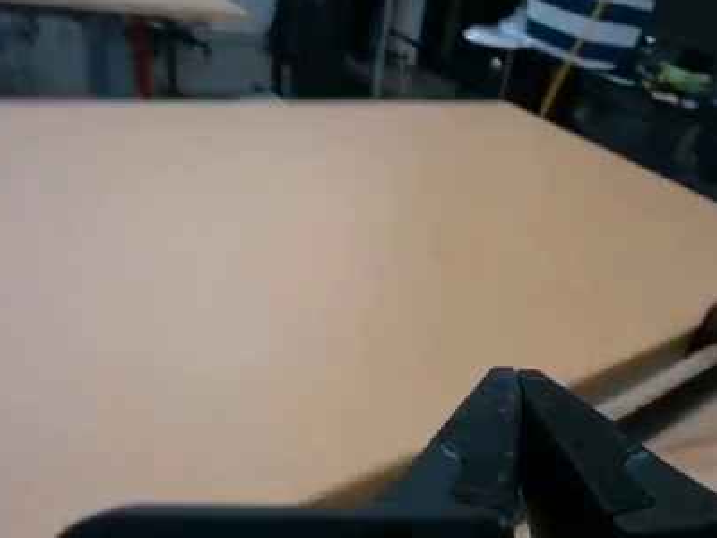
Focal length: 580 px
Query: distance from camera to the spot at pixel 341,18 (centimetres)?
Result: 150.5
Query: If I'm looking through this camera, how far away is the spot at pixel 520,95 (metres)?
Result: 2.260
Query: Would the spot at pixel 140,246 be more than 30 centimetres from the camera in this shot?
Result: yes
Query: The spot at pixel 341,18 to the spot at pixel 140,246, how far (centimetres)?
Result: 114.6
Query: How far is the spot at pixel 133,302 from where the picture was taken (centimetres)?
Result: 47.4
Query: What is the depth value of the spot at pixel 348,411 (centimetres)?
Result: 39.1
